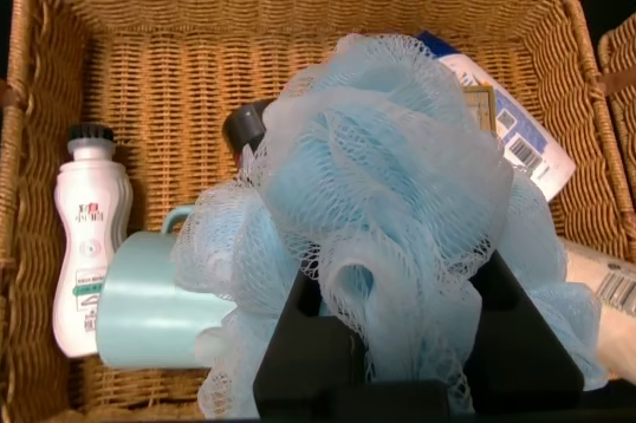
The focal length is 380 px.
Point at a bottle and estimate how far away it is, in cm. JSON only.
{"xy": [93, 188], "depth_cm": 24.2}
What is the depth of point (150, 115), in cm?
29.5
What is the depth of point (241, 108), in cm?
25.6
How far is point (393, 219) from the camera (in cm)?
7.8
